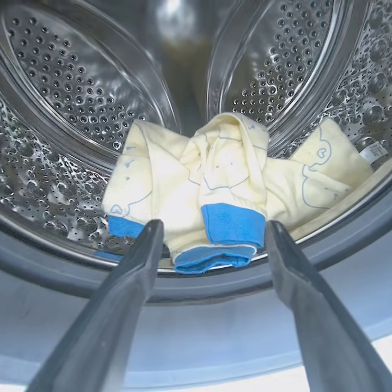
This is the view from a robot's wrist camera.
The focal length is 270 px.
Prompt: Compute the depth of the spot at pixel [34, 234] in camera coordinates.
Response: ~0.193 m.

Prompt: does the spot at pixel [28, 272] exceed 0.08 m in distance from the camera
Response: Yes.

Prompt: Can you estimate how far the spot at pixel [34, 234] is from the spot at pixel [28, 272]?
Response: ~0.030 m.

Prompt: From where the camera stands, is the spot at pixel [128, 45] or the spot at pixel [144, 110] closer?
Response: The spot at pixel [128, 45].

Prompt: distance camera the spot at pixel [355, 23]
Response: ~0.325 m.

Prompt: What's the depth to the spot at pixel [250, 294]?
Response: ~0.210 m.

